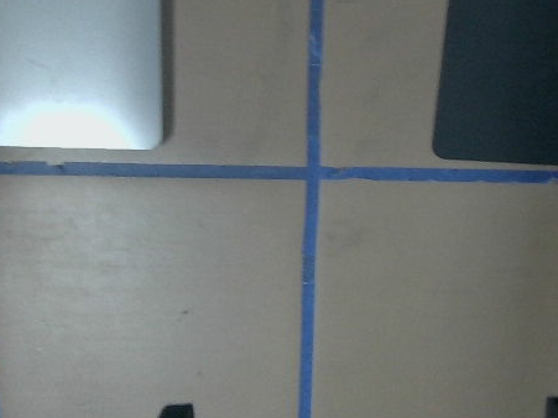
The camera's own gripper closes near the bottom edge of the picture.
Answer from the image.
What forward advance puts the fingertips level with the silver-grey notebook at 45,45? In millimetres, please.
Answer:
Looks like 244 mm.
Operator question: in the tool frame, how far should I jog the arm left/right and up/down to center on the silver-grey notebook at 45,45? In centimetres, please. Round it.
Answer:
It's 20 cm to the left and 14 cm up.
